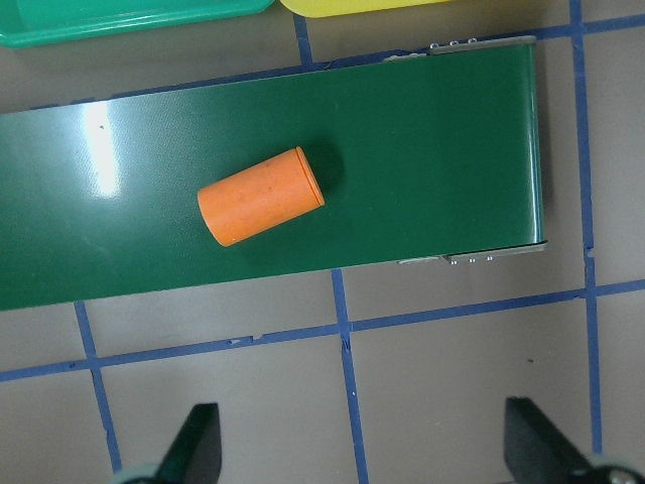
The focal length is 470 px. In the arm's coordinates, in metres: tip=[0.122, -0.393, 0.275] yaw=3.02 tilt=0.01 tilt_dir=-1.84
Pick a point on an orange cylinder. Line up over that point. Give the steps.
Orange cylinder: pixel (276, 191)
Spot straight below the gripper: (337, 273)
Error right in the image ≈ -0.045 m
Error up in the image ≈ 0.076 m
Image right, in the arm's axes = (cos(yaw), sin(yaw)) = (cos(3.02), sin(3.02)) = (-0.993, 0.121)
Image up, in the arm's axes = (-sin(yaw), cos(yaw)) = (-0.121, -0.993)
Move = error right × image right + error up × image up = -0.045 × (-0.993, 0.121) + 0.076 × (-0.121, -0.993) = (0.035, -0.081) m
Goal = tip + move = (0.122, -0.393) + (0.035, -0.081) = (0.157, -0.474) m
Length of the move = √(0.035² + (-0.081)²) = 0.088 m
Already lined up (within 0.02 m)? 0.088 ≥ 0.02, so no
